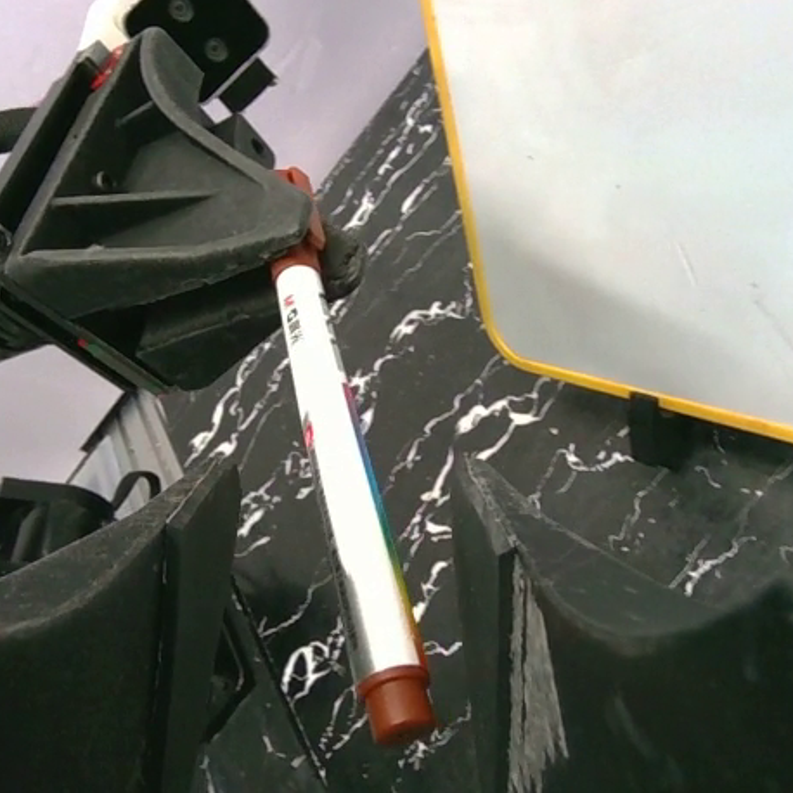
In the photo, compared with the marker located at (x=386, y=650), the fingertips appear higher.
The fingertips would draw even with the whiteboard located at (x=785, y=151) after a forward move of 11.9 cm.
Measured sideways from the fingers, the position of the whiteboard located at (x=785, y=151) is 13.4 cm right.
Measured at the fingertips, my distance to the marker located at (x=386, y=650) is 5.0 cm.
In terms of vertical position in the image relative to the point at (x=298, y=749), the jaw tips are further up.
